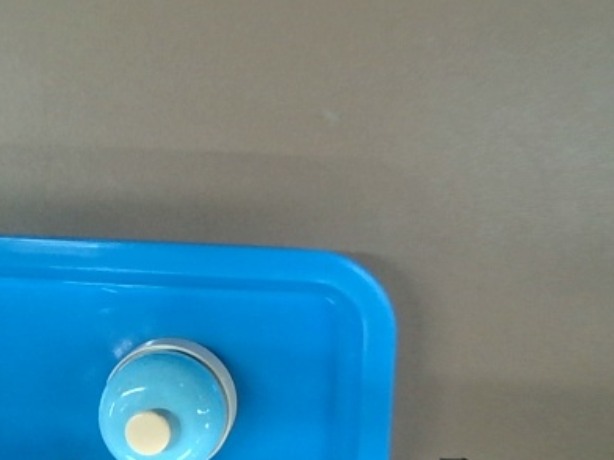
### distance camera the spot at pixel (212, 116)
In centimetres, please. Just the number.
29

### Could you work out the distance between the spot at pixel (393, 69) and the spot at pixel (273, 219)? In centimetres, please. Just the number.
9

### What's the depth of the spot at pixel (155, 52) in this frame? In centimetres, please. Just the number.
29

### Report the point-to-point distance between the spot at pixel (212, 116) and the spot at pixel (500, 262). In centimetres, please. Just the number.
15

### Please tell me the depth of the spot at pixel (273, 219) as seen from the camera. In centimetres, please. Just the number.
29

### At what distance from the camera does the spot at pixel (393, 69) appear? In centimetres, please. Just the number.
28

### How far is the spot at pixel (252, 302) from the spot at pixel (155, 52)? In centimetres, please. Just the number.
13

### Find the depth of the spot at pixel (472, 459). In centimetres, please. Just the number.
29

